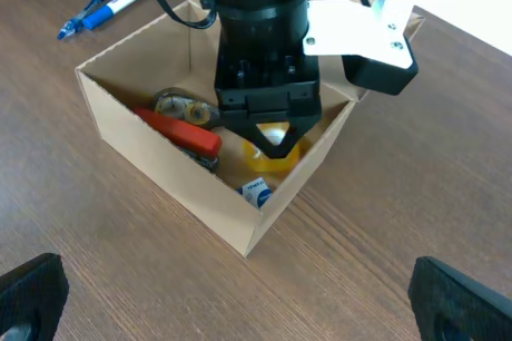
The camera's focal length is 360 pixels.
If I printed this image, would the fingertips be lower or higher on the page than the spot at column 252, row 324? higher
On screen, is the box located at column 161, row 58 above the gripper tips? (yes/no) yes
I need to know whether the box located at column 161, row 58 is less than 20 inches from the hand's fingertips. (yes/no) yes
